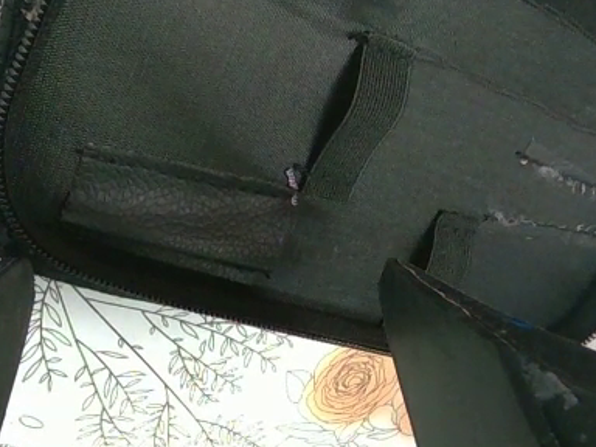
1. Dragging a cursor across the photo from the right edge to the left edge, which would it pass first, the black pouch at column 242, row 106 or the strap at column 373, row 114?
the strap
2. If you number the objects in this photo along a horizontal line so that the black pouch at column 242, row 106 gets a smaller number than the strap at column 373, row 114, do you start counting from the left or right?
left
